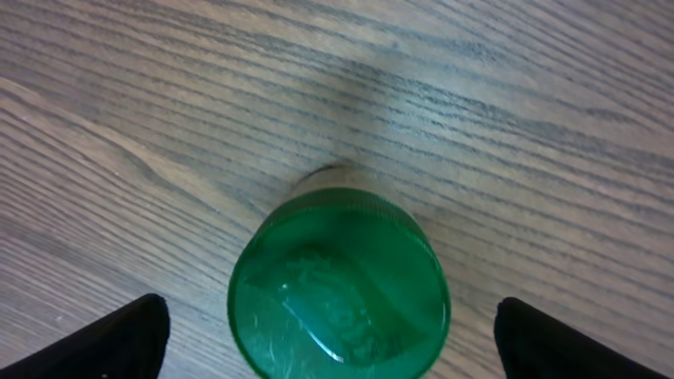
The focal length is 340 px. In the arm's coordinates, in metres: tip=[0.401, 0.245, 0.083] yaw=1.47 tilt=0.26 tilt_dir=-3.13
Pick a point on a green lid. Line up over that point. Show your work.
Green lid: pixel (338, 298)
Going straight down, the gripper lands at: (333, 310)
Offset right in the image ≈ 0.001 m
Offset up in the image ≈ 0.004 m
Image right, in the arm's axes = (cos(yaw), sin(yaw)) = (cos(1.47), sin(1.47)) = (0.101, 0.995)
Image up, in the arm's axes = (-sin(yaw), cos(yaw)) = (-0.995, 0.101)
Move = offset right × image right + offset up × image up = 0.001 × (0.101, 0.995) + 0.004 × (-0.995, 0.101) = (-0.004, 0.001) m
Goal = tip + move = (0.401, 0.245) + (-0.004, 0.001) = (0.397, 0.246) m
Distance to move = √((-0.004)² + 0.001²) = 0.004 m
Lined up before the move (within 0.02 m)? 0.004 < 0.02, so yes
